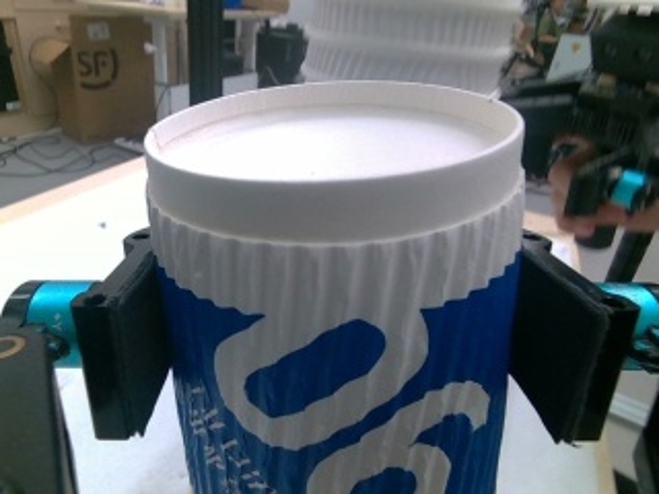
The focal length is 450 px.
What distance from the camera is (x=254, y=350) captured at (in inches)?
2.65

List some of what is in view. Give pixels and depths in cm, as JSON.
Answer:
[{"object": "cup", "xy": [332, 309], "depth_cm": 6.3}, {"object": "cardboard box", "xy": [116, 66], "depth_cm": 241.9}]

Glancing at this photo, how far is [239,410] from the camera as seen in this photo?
72mm

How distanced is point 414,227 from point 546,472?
0.259 meters

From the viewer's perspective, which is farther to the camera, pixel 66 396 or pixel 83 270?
pixel 83 270

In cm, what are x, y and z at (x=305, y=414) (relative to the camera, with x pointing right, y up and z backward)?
(-0.4, -2.6, -6.9)

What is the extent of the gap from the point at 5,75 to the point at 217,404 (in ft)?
9.988

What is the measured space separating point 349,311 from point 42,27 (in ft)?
10.290

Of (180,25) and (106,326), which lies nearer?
(106,326)

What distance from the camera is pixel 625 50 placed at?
24.6 centimetres

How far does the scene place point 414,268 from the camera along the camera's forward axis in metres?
0.063

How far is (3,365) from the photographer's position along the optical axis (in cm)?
5.9

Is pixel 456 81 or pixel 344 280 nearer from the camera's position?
pixel 344 280

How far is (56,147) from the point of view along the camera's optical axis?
93.89 inches

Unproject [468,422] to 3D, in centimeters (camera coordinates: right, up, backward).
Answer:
(2.3, -3.0, -7.7)

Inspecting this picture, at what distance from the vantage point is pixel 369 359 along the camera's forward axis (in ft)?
0.217

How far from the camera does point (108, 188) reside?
0.508m
